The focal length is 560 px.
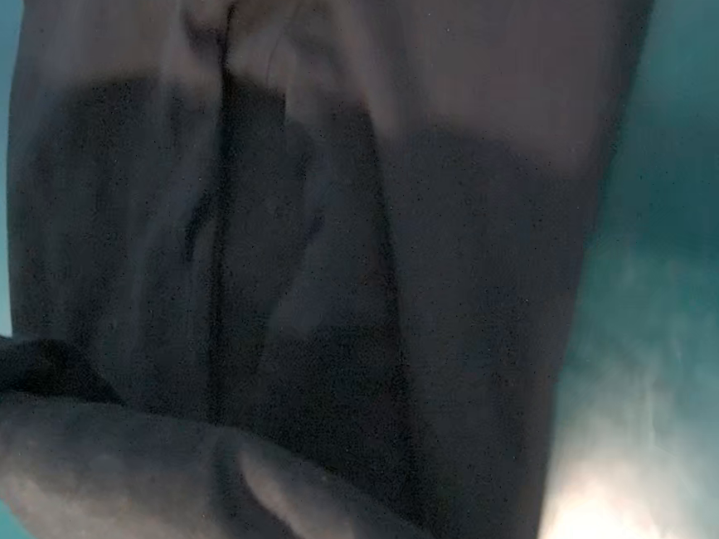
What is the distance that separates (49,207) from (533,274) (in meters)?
0.182

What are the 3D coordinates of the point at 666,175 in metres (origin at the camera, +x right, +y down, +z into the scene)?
(0.077, -0.022, 0.139)

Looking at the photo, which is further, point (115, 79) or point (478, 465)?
point (115, 79)

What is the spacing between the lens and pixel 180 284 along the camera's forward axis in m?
0.201

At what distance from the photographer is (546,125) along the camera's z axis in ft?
0.479

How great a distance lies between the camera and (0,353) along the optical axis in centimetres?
13.1

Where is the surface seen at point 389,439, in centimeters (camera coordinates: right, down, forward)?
(1.0, 4.9, 16.7)

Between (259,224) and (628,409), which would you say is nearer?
(628,409)

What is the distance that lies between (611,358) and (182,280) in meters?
0.142

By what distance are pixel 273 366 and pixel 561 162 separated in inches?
4.03

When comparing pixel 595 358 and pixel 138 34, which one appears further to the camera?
pixel 138 34

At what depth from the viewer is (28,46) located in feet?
0.730

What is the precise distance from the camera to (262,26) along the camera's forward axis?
0.577 ft

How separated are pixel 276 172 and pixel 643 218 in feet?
0.354

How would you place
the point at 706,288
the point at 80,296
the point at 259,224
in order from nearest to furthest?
the point at 706,288, the point at 259,224, the point at 80,296

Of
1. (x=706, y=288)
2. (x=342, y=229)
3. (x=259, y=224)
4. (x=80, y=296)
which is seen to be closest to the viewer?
(x=706, y=288)

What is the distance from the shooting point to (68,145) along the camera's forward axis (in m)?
0.215

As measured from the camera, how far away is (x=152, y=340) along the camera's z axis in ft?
0.683

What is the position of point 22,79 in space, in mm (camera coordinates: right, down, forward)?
(-125, -65, 224)

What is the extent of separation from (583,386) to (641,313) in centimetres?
2.4

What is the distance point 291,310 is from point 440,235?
5.2 centimetres

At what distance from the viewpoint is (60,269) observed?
22.5 cm

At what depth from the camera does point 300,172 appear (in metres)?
0.177
